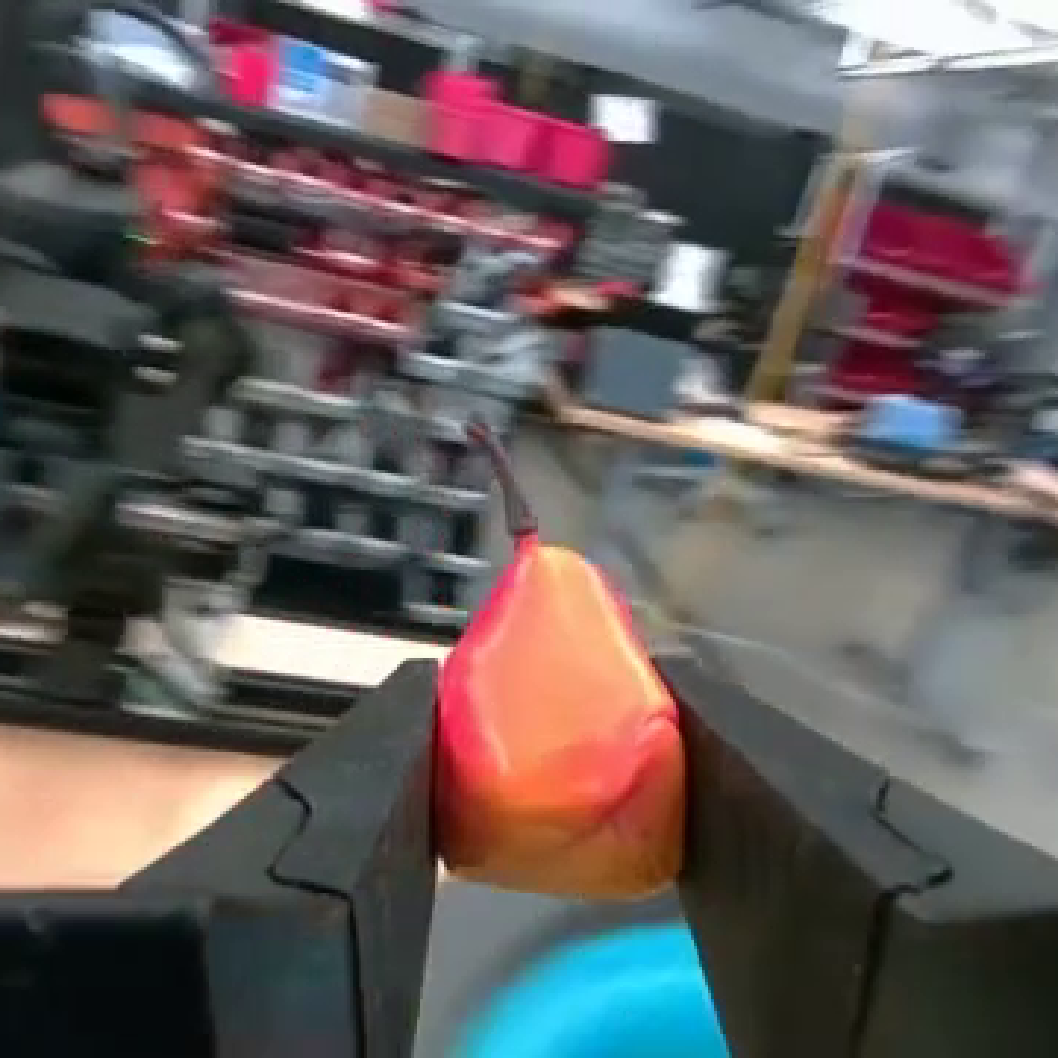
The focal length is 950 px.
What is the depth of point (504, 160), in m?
2.108
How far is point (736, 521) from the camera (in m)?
4.395
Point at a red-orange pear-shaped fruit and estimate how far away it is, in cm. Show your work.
Location: (559, 721)
Endpoints: (452, 655), (657, 669)
Apparent size = √((657 − 452)² + (669 − 655)²) = 205 px
Physical size ≈ 2.1 cm
Depth = focal length × physical size / apparent size = 950 × 2.1 / 205 = 9.7 cm
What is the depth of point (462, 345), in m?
2.222
